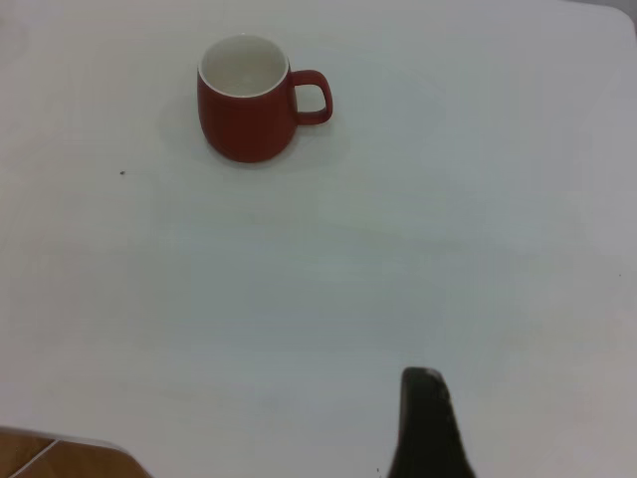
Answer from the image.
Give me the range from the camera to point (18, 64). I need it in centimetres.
~62.3 cm.

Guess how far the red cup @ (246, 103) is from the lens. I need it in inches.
~19.6 in.

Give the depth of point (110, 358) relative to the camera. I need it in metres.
~0.478 m.

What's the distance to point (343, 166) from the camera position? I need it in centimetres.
~56.2 cm.

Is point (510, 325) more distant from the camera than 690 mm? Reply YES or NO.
NO.

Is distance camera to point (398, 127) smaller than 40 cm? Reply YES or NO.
NO.

